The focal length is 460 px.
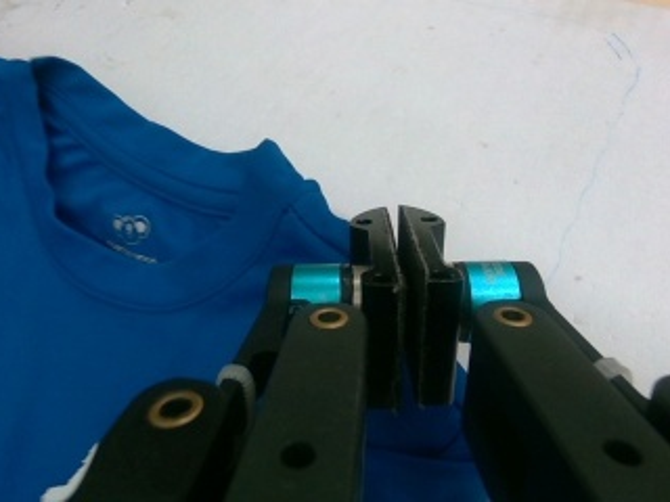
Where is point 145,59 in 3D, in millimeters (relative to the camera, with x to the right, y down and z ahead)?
(-114, -116, 276)

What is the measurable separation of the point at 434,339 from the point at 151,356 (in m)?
0.117

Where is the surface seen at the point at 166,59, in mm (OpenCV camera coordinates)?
(-100, -114, 272)

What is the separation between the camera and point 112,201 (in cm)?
19.3

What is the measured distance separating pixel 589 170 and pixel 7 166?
0.244 meters

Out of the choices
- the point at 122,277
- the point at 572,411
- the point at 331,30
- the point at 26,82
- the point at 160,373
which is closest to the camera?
the point at 572,411

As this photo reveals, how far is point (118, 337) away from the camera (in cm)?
17.1

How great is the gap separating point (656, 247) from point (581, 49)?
11.4 centimetres

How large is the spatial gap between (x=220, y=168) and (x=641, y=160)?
16.7 cm

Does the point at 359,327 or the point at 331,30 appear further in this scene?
the point at 331,30

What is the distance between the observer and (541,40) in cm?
22.2

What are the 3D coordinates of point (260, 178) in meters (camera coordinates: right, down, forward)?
(-0.027, -0.027, 0.168)

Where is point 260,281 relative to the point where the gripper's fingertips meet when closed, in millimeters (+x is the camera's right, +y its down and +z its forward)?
(-38, 4, 52)

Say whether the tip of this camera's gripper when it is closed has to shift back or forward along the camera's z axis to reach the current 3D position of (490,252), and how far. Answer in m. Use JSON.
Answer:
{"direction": "forward", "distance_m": 0.052}

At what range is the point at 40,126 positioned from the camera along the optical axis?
0.658 feet

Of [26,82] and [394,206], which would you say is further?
[26,82]

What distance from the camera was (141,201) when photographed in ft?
0.629

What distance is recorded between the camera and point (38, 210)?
7.64 inches

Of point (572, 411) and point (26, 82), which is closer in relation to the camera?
point (572, 411)

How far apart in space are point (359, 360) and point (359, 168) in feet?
0.473

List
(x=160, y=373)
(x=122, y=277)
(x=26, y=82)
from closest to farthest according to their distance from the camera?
(x=160, y=373), (x=122, y=277), (x=26, y=82)

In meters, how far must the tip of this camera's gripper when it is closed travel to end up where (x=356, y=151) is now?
0.104

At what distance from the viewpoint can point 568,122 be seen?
19.1cm

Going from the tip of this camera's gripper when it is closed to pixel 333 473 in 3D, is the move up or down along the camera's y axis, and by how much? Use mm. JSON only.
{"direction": "down", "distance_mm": 16}

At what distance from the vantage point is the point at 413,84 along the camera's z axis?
0.726ft

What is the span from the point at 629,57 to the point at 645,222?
0.095 m

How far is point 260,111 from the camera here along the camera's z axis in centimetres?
23.0
